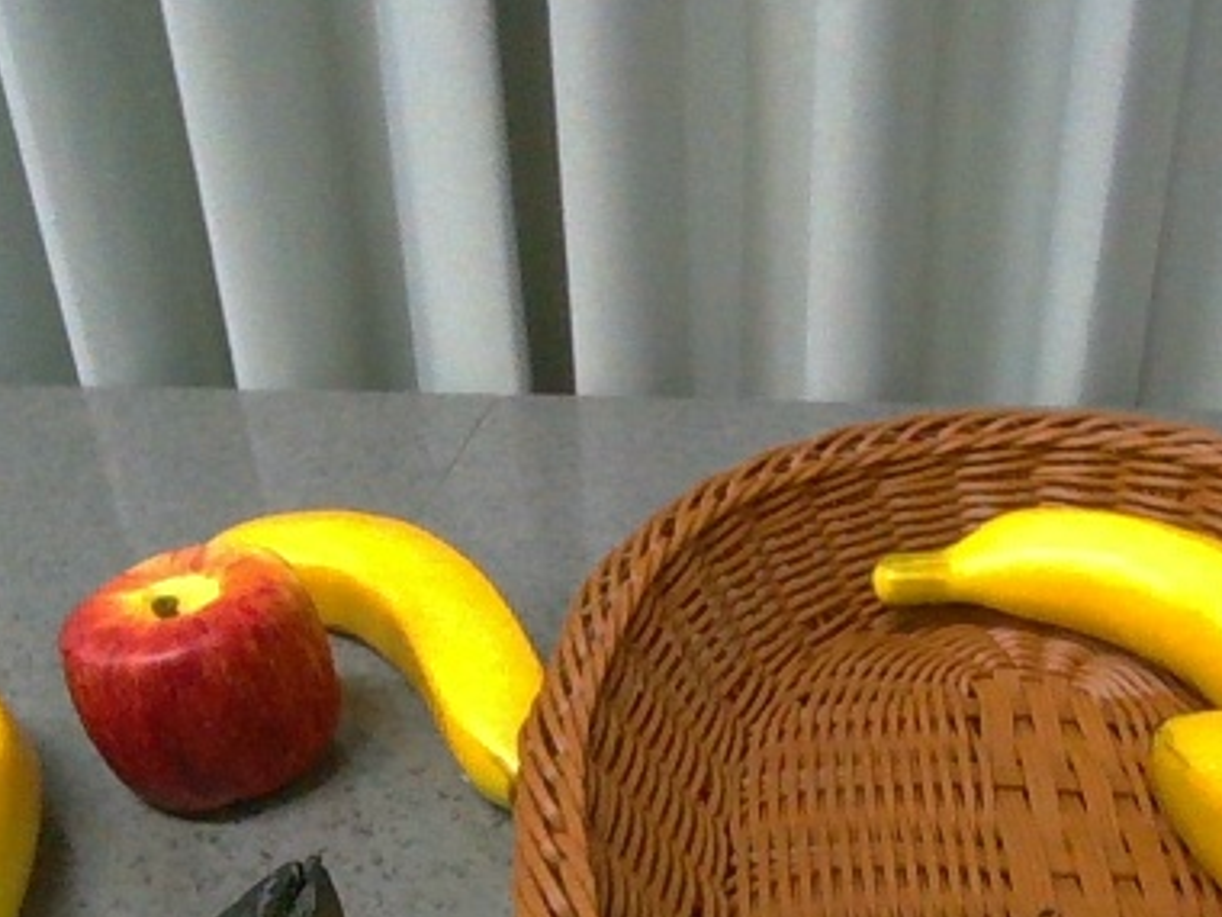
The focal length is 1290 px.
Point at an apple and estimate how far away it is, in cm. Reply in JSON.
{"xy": [194, 654], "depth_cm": 32.4}
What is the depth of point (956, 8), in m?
0.566
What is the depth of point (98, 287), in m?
0.627
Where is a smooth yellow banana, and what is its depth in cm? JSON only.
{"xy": [1159, 590], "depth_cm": 36.6}
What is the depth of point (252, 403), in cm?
62.2
